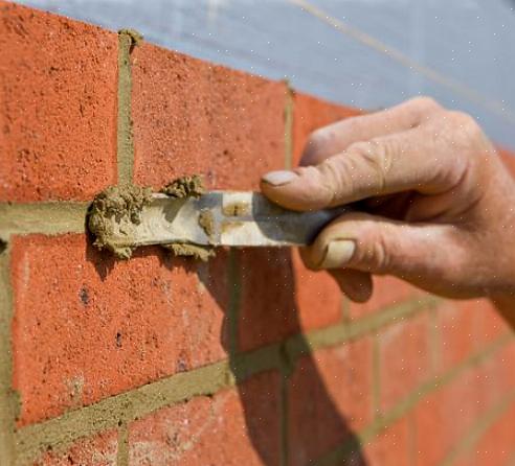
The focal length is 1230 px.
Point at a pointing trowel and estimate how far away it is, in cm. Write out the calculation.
Location: (204, 223)
Edges: (89, 225), (342, 210)
Size in the image = √((342 - 89)² + (225 - 210)²) = 253 px
Real size ≈ 12.1 cm
Distance from the camera = focal length · real size / size in the image = 1230 · 12.1 / 253 = 58.8 cm
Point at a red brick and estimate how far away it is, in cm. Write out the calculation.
Location: (106, 321)
Edges: (14, 335), (225, 302)
Size in the image = √((225 - 14)² + (335 - 302)²) = 214 px
Real size ≈ 9.2 cm
Distance from the camera = focal length · real size / size in the image = 1230 · 9.2 / 214 = 52.9 cm
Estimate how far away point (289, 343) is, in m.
0.704
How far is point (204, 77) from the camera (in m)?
0.606
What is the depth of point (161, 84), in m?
0.570
